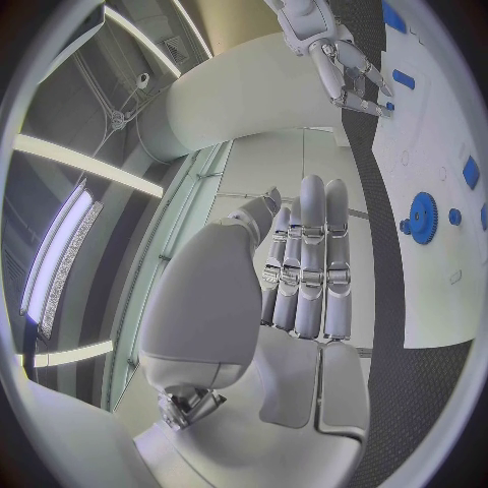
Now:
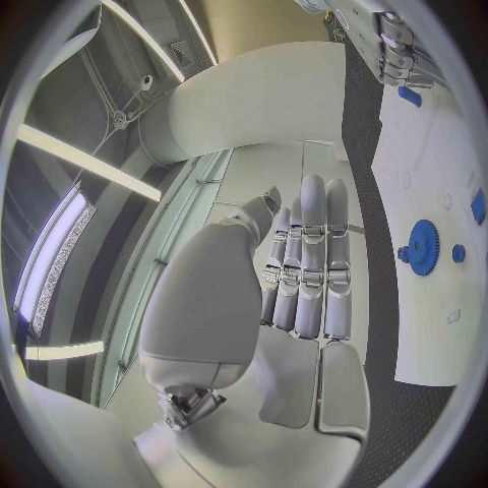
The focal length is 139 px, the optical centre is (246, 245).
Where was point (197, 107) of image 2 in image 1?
[196, 101]
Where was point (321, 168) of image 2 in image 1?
[322, 155]
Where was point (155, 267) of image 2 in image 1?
[160, 264]
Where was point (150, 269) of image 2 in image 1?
[156, 267]
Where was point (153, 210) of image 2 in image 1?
[155, 207]
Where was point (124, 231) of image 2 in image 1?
[127, 230]
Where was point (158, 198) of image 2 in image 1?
[160, 195]
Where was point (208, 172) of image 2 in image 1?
[209, 165]
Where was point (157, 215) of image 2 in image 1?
[160, 211]
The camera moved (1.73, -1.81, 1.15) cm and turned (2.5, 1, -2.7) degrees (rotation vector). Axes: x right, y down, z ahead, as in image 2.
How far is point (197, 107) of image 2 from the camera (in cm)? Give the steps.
Match in image 1: (196, 101)
Lens distortion: too large to triangulate
Estimated depth ≈ 95.8 cm
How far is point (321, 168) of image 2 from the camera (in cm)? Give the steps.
Match in image 1: (322, 155)
Lens distortion: too large to triangulate
Estimated depth ≈ 129.3 cm
